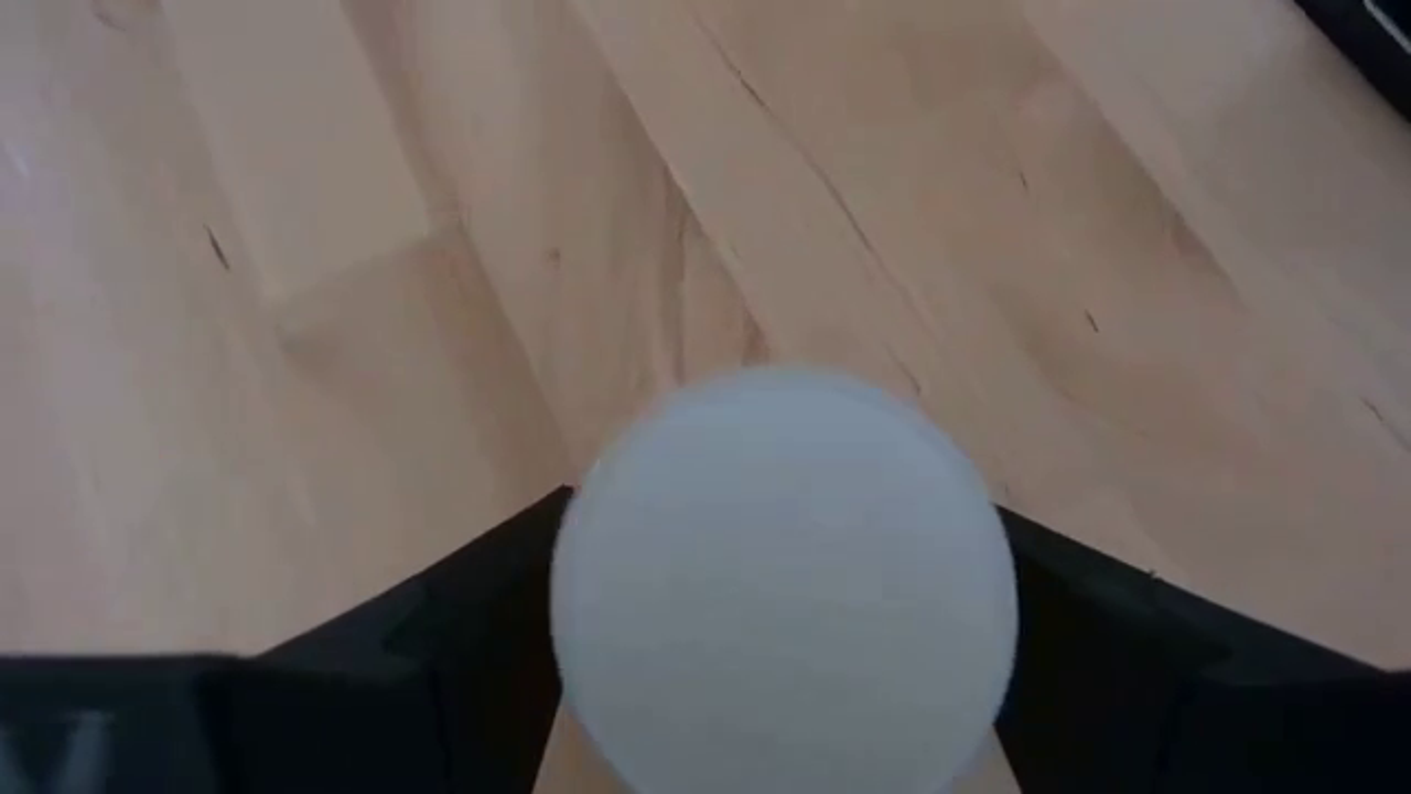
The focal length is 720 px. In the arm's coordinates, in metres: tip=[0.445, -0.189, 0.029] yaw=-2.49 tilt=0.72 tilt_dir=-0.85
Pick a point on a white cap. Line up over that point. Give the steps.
White cap: at (785, 620)
Where the gripper would land: (776, 528)
Offset right in the picture ≈ 0.000 m
Offset up in the picture ≈ -0.016 m
Picture right, in the arm's axes = (cos(yaw), sin(yaw)) = (cos(-2.49), sin(-2.49)) = (-0.795, -0.606)
Picture up, in the arm's axes = (-sin(yaw), cos(yaw)) = (0.606, -0.795)
Move = offset right × picture right + offset up × picture up = 0.000 × (-0.795, -0.606) + (-0.016) × (0.606, -0.795) = (-0.010, 0.013) m
Goal = tip + move = (0.445, -0.189) + (-0.010, 0.013) = (0.435, -0.176) m
Length of the move = √((-0.010)² + 0.013²) = 0.016 m
Lined up before moving (within 0.02 m)? 0.016 < 0.02, so yes
